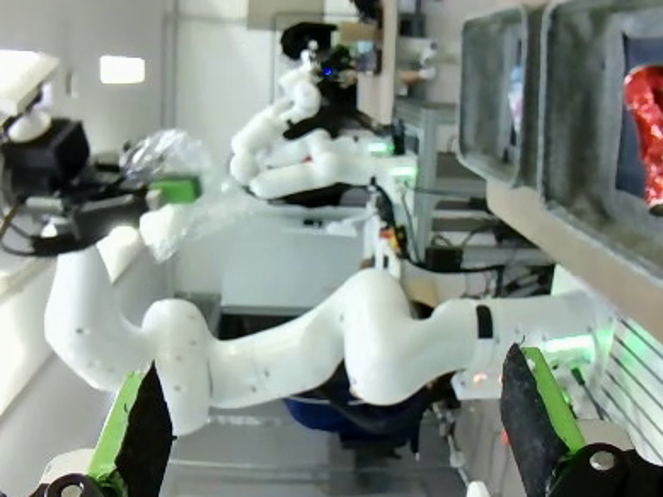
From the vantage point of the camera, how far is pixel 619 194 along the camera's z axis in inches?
23.30

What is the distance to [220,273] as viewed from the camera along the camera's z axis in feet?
18.020

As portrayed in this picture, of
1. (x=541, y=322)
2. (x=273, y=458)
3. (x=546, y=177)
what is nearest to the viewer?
(x=546, y=177)

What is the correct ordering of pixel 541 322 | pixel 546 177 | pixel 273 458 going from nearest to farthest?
pixel 546 177 → pixel 541 322 → pixel 273 458

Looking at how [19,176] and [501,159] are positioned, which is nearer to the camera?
[19,176]

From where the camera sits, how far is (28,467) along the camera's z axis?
271.4cm

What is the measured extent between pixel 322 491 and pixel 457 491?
1.003m

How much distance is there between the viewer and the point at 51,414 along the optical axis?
3043mm

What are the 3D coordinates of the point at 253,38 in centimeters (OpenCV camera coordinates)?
(-74.1, -199.2, 565.9)

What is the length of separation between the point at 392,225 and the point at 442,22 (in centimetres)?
316.5

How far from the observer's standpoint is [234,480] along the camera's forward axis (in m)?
4.226

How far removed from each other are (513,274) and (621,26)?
89.90 inches

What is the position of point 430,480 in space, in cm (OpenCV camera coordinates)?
(75.0, 176.3, 446.8)

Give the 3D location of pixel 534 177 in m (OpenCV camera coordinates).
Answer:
(0.234, -0.079, 0.689)

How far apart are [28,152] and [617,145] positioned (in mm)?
566

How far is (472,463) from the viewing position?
4226mm

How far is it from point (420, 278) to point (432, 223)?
234 mm

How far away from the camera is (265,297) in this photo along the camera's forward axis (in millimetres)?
5560

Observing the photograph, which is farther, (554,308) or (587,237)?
(554,308)

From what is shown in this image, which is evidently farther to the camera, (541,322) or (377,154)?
(377,154)

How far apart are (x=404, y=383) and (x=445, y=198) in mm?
1596

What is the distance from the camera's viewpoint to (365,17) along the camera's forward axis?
249.3cm

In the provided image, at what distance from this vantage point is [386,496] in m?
4.231
